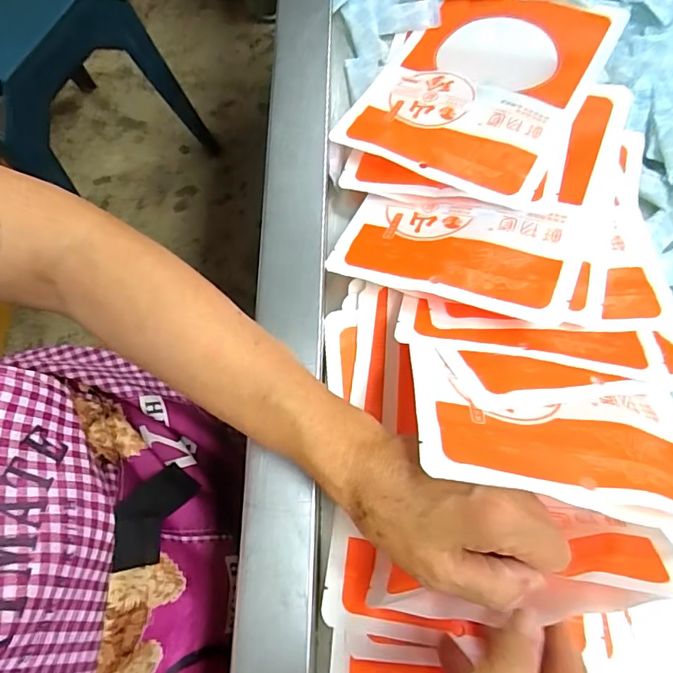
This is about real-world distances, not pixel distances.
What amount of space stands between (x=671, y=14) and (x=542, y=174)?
0.23 meters

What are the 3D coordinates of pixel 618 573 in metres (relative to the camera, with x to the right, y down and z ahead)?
(0.138, 0.117, 0.255)

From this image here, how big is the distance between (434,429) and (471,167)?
21.7cm

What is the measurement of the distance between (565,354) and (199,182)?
104.0 cm

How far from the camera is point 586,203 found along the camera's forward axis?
375mm

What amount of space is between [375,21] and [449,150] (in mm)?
175

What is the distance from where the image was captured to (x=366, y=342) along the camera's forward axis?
1.230 feet

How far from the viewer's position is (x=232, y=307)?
30.1 cm

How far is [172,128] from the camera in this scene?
1.16 metres

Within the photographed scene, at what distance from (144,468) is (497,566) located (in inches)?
10.42

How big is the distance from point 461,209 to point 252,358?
8.02 inches

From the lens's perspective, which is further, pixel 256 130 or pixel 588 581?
pixel 256 130

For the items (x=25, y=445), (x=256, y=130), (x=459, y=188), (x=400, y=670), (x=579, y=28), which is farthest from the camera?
(x=256, y=130)

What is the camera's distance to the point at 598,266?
1.192ft

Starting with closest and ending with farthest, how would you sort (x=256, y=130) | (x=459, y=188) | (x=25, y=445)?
(x=25, y=445), (x=459, y=188), (x=256, y=130)

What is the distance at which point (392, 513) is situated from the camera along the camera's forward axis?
257 mm

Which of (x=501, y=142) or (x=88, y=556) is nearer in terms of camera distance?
(x=88, y=556)

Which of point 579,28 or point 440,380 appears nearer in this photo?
point 440,380

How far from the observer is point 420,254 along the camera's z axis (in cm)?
36.2

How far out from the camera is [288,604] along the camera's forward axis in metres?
0.29

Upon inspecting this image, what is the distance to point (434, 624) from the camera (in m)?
0.31

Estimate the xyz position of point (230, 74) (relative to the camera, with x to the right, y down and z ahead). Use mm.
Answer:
(-265, -648, 1200)

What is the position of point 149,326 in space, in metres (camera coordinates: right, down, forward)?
(-0.106, -0.006, 0.275)
